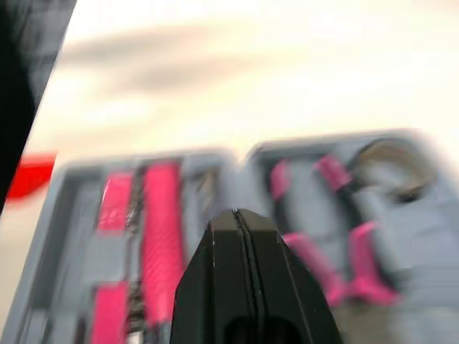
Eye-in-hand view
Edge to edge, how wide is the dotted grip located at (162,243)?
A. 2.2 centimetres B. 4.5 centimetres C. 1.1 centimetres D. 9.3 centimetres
A.
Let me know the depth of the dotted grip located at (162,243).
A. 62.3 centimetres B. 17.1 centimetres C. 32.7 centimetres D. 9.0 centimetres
B.
